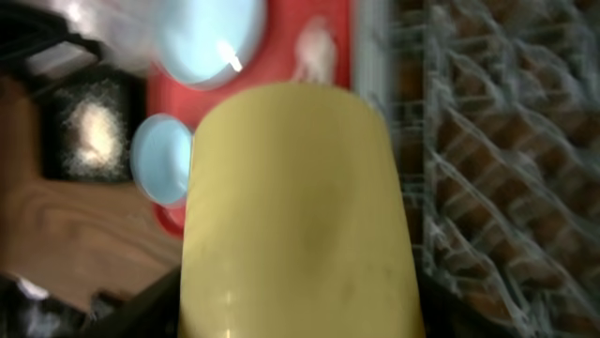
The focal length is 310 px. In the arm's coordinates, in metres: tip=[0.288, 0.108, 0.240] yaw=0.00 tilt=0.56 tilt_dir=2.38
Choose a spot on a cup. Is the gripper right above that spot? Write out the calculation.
Cup: at (295, 207)
Spot straight below the gripper: (296, 280)
Error right in the image ≈ 0.009 m
Error up in the image ≈ 0.027 m
Image right, in the arm's axes = (cos(yaw), sin(yaw)) = (cos(0.00), sin(0.00)) = (1.000, 0.000)
Image up, in the arm's axes = (-sin(yaw), cos(yaw)) = (0.000, 1.000)
Move = error right × image right + error up × image up = 0.009 × (1.000, 0.000) + 0.027 × (0.000, 1.000) = (0.009, 0.027) m
Target = tip + move = (0.288, 0.108) + (0.009, 0.027) = (0.297, 0.135) m
Length of the move = √(0.009² + 0.027²) = 0.028 m
Lined up (within 0.02 m)? 0.028 ≥ 0.02, so no
